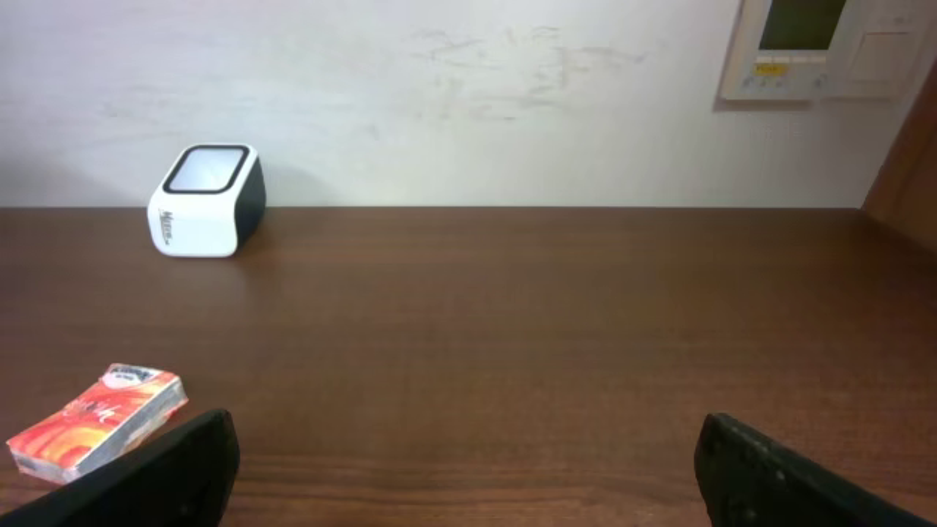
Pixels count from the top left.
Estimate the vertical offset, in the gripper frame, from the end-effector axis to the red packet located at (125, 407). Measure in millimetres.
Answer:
Down 126 mm
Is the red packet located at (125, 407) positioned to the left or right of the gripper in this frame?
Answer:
Left
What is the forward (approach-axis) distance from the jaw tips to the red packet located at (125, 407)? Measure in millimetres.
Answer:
147 mm
